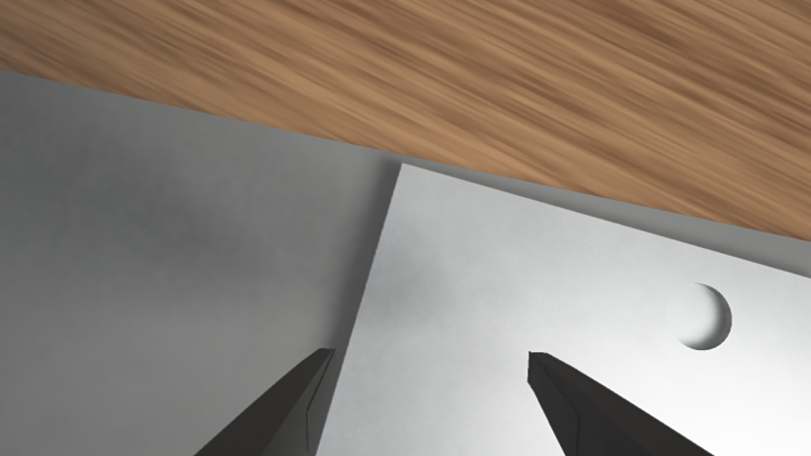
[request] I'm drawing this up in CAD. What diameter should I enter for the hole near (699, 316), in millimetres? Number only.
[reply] 29
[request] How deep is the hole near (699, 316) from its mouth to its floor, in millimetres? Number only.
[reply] 4
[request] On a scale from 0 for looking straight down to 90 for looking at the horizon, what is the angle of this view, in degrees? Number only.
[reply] 8
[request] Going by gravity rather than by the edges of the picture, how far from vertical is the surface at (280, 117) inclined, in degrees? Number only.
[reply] 90
